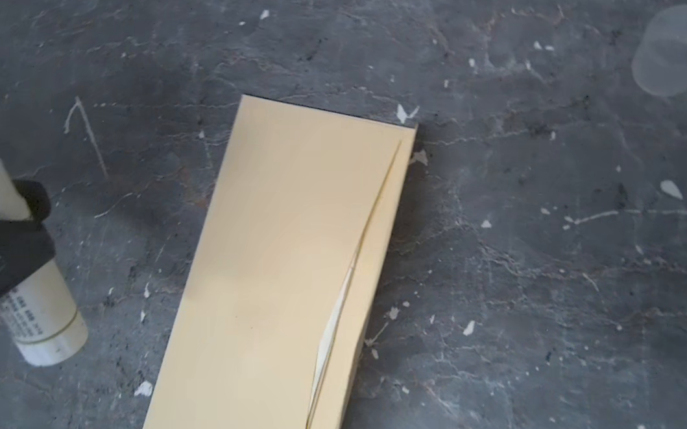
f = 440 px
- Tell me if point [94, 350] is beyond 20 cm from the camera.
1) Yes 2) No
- 1
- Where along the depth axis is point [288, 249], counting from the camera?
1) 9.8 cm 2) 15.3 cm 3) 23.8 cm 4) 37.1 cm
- 3
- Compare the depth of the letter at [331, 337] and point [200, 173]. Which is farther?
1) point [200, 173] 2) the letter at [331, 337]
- 1
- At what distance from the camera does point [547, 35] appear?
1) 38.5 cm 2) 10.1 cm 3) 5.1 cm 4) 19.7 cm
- 4
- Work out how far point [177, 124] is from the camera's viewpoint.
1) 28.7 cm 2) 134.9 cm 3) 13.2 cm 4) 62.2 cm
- 1
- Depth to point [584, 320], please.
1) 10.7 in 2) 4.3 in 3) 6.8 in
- 3
